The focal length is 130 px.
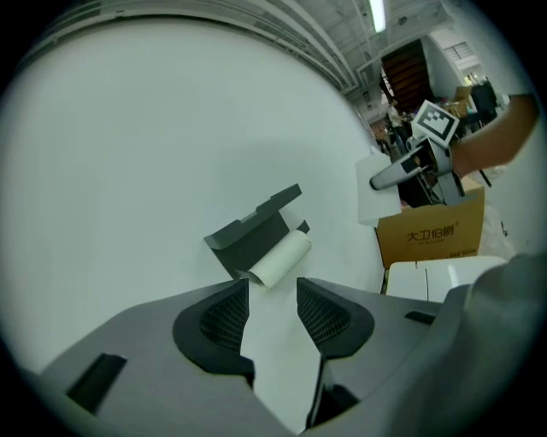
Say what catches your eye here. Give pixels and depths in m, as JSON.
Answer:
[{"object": "old roll", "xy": [279, 259], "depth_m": 0.224}, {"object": "holder", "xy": [253, 235], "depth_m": 0.250}]

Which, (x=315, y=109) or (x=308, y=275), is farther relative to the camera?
(x=315, y=109)

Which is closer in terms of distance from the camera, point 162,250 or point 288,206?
point 162,250

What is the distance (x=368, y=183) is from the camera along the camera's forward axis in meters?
0.197

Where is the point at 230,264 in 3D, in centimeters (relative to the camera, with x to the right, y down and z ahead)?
(-8.0, 8.8, 21.9)

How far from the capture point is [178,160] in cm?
19.7

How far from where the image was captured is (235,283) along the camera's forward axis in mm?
83

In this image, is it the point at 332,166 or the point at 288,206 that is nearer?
the point at 288,206

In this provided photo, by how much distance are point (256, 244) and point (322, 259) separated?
0.262 metres

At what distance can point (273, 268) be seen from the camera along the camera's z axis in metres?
0.214

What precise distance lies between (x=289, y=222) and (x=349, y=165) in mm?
749

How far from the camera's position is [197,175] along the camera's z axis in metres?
0.216

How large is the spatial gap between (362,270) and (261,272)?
0.698 meters

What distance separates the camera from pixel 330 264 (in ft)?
1.394

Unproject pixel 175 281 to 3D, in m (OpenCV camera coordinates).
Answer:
(-0.163, 0.108, 0.169)

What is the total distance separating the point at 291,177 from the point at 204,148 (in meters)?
0.237

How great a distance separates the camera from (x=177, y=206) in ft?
0.619

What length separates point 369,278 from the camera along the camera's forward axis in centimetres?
67.9
